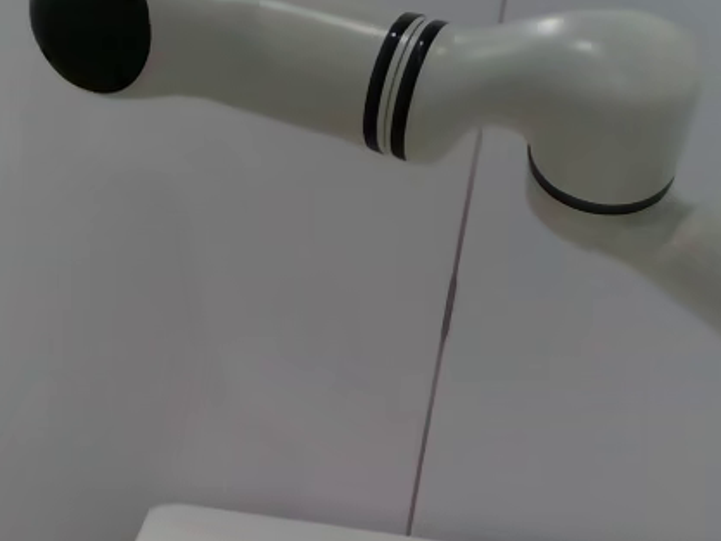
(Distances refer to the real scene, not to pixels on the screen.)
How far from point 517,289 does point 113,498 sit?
340 mm

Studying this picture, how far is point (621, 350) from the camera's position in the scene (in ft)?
2.655

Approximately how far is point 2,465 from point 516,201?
42.6 centimetres

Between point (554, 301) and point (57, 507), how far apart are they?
0.400 metres

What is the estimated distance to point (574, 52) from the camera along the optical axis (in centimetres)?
42.2

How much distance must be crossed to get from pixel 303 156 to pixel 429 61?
34.5cm

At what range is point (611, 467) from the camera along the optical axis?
81.9cm

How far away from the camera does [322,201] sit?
780mm

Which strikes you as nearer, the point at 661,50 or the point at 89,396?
the point at 661,50

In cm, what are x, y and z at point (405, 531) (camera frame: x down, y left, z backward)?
(19.8, -3.4, -80.9)

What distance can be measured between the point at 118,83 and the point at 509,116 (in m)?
0.174

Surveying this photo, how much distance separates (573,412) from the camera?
81.2 cm

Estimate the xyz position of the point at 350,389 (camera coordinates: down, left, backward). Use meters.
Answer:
(0.090, 0.008, -0.797)

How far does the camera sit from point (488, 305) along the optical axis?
79.8 cm

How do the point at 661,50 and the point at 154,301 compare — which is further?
the point at 154,301

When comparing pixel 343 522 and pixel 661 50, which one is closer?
pixel 661 50

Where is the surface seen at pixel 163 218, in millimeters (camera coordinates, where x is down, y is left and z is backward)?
(-38, 145, -774)

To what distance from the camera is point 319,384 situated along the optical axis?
2.609ft

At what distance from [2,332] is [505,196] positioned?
384 millimetres

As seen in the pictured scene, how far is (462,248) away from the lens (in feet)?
2.599

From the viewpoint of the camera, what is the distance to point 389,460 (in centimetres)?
80.5
